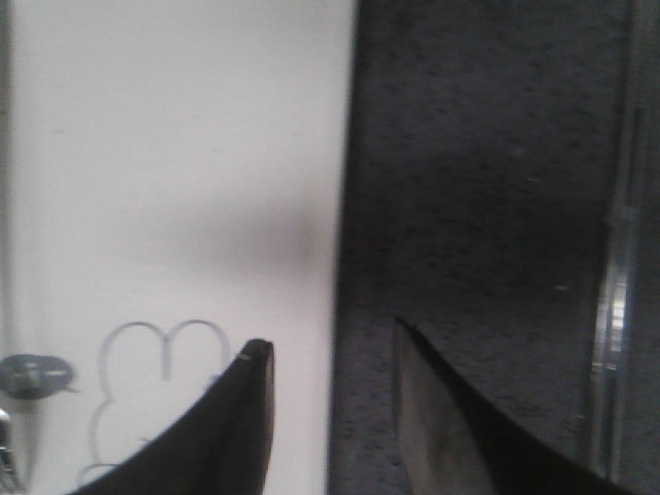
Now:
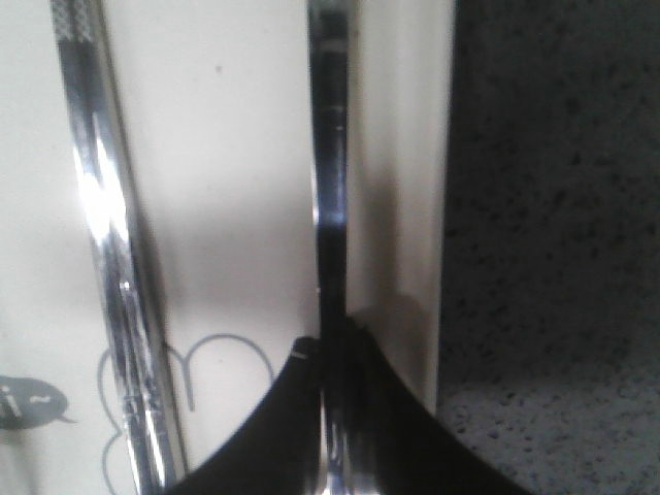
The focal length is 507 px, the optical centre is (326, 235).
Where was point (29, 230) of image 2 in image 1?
[72, 244]
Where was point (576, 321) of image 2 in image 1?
[423, 313]
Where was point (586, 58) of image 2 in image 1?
[414, 154]
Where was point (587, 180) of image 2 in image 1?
[421, 223]
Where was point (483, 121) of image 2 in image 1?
[360, 185]
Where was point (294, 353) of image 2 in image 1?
on the gripper
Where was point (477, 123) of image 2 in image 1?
[357, 186]
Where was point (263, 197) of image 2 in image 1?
[229, 226]
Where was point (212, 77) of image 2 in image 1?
[204, 154]
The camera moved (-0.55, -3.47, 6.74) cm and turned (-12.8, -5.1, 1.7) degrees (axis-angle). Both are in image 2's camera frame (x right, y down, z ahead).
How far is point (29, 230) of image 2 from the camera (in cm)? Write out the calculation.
Match in image 1: (72, 244)
Lens distortion: small
Corrected for the turn = (72, 244) rotated by (12.8, 5.1, -1.7) degrees = (121, 138)
Parallax in x = 121 − 29 = 92 px
Pixels from centre = 121 − 326 = -205 px
Depth = (focal length × move right − pixels from centre × move ahead) / parallax = (507 × (-0.55) − (-205) × 6.74) / 92 = (-278.85 − (-1381.7)) / 92 = 1102.85 / 92 = 12.0 cm
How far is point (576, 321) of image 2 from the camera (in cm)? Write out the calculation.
Match in image 1: (423, 313)
Lens distortion: small
Corrected for the turn = (423, 313) rotated by (12.8, 5.1, -1.7) degrees = (470, 196)
Parallax in y = 196 − 321 = -125 px
Pixels from centre = 196 − 235 = -39 px
Depth = (focal length × move down − pixels from centre × move ahead) / parallax = (507 × (-3.47) − (-39) × 6.74) / (-125) = (-1759.29 − (-262.86)) / (-125) = -1496.43 / (-125) = 12.0 cm
